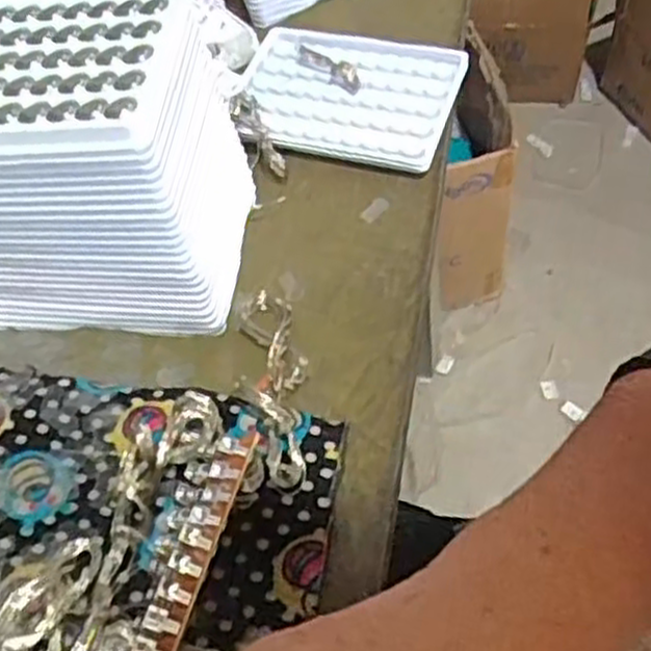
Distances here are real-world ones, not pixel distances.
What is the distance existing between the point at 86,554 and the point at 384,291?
175 mm

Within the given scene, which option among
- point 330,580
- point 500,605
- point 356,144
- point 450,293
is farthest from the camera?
point 450,293

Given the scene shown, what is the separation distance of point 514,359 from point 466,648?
0.976 meters

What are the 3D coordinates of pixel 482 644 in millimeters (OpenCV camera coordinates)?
(40, 79, 212)

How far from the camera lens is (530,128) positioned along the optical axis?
1400 mm

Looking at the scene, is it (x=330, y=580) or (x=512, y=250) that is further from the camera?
(x=512, y=250)

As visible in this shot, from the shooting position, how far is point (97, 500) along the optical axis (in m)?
0.356

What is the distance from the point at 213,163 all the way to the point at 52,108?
89 mm

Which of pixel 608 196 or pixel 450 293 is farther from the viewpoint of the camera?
pixel 608 196

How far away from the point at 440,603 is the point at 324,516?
4.75 inches

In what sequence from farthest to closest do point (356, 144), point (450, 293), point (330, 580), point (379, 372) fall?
point (450, 293) → point (356, 144) → point (379, 372) → point (330, 580)

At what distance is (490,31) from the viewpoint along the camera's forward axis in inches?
51.53

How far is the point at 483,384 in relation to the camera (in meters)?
1.146

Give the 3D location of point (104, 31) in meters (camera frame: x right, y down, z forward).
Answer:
(-0.093, -0.125, 0.337)

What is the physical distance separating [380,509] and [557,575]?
0.122 meters

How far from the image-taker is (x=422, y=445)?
3.532ft

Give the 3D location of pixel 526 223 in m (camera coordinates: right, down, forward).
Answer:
(0.319, -0.163, 1.265)

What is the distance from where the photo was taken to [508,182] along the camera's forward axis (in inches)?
39.66

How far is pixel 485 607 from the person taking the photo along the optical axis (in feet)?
0.725

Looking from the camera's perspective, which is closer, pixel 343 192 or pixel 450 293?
pixel 343 192

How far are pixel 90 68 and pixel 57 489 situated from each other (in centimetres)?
17.9

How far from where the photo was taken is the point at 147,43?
0.328 m

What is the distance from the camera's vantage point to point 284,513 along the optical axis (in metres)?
0.343
